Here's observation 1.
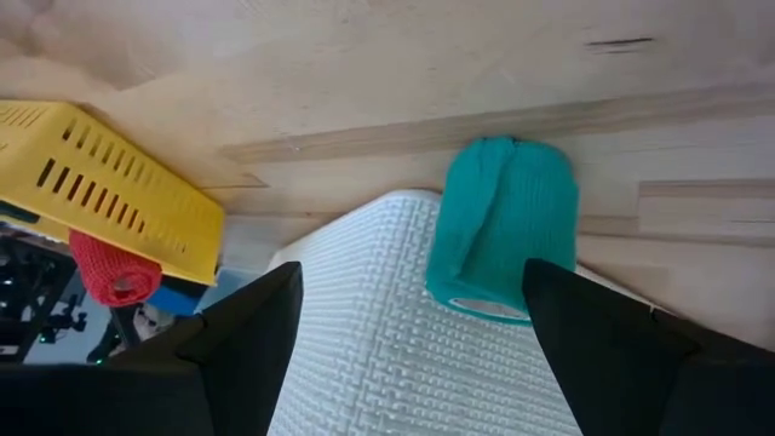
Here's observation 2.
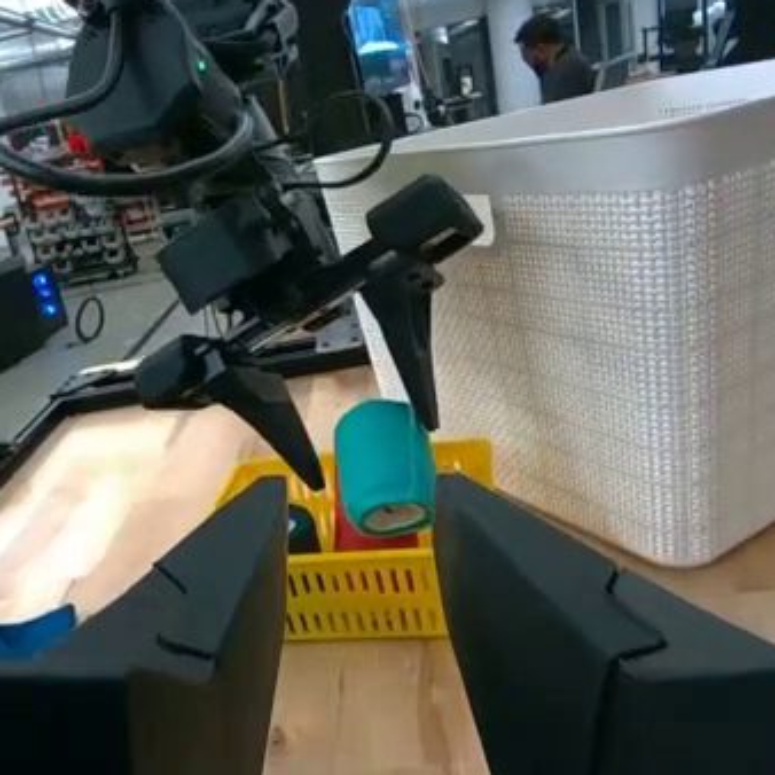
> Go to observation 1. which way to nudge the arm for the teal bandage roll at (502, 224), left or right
right
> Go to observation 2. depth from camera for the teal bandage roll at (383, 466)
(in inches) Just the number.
13.7
